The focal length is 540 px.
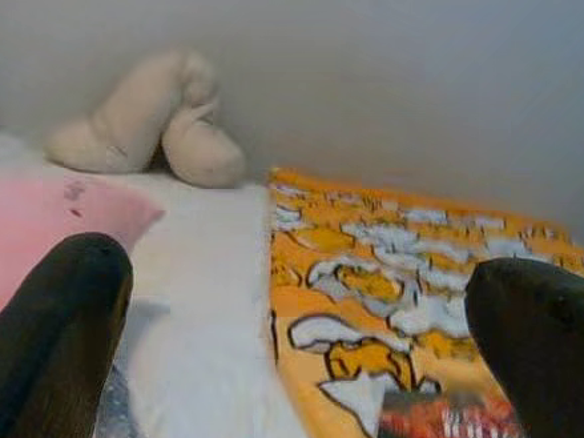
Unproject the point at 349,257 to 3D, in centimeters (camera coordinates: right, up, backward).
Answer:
(9.5, -6.6, -92.9)

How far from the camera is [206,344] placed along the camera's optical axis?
0.591 m

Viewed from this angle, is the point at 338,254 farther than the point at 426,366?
Yes

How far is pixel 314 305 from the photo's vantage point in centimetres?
70.9

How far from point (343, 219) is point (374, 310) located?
471 millimetres

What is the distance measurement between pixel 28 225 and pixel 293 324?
1.140ft

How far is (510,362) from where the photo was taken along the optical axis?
0.094 meters

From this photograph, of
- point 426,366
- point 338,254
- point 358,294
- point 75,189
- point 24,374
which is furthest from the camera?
point 338,254

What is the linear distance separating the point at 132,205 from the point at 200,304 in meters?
0.194

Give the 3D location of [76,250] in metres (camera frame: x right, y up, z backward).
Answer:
(-0.037, -0.005, -0.090)

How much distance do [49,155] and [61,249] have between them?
4.258ft

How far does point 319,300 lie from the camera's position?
731 millimetres

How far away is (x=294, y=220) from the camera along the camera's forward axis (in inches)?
43.42

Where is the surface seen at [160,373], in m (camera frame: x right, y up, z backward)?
(-0.129, -0.151, -0.519)

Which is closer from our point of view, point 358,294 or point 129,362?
point 129,362

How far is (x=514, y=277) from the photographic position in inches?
3.69

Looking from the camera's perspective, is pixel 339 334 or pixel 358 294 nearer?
pixel 339 334

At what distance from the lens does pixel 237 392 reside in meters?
0.515

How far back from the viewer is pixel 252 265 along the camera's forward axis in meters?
0.841

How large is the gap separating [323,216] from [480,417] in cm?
70.5

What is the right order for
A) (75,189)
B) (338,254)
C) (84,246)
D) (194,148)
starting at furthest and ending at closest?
(194,148)
(338,254)
(75,189)
(84,246)

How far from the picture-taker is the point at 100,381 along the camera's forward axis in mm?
87

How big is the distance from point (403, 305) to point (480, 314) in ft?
2.230
